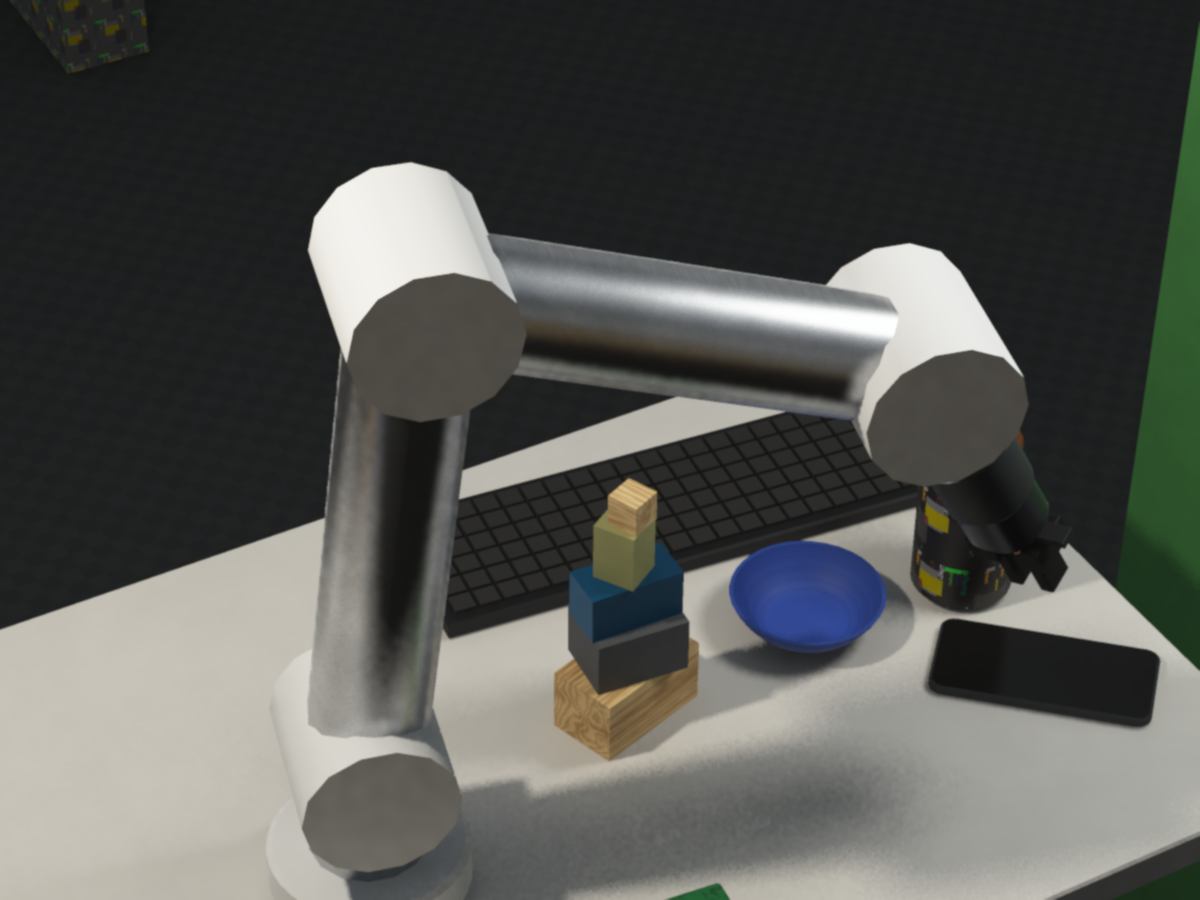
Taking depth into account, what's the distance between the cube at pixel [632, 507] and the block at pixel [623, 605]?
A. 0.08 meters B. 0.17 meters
A
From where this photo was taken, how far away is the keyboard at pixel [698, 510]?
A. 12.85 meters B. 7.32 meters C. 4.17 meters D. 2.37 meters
D
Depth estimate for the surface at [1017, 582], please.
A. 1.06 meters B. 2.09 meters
B
